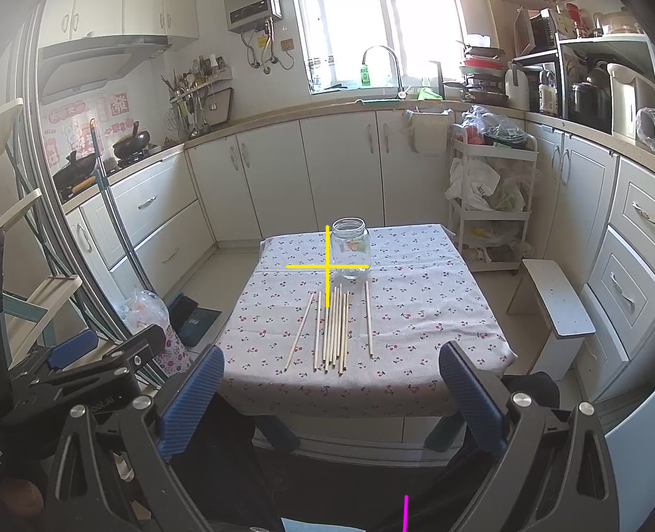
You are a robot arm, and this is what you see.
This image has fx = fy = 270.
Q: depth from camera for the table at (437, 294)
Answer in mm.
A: The camera is 496 millimetres from the table at (437, 294).
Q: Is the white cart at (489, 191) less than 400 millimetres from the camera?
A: Nope.
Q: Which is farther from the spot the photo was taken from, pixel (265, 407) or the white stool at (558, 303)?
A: The farther one is the white stool at (558, 303).
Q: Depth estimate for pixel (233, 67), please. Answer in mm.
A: Close to 1441 millimetres.
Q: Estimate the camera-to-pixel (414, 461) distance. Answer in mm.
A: Roughly 556 millimetres from the viewpoint.
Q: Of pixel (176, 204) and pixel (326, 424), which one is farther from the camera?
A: I think pixel (176, 204).
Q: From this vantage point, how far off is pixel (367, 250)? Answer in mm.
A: Somewhere near 572 millimetres.
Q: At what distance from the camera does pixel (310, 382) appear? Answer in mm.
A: 374 millimetres.
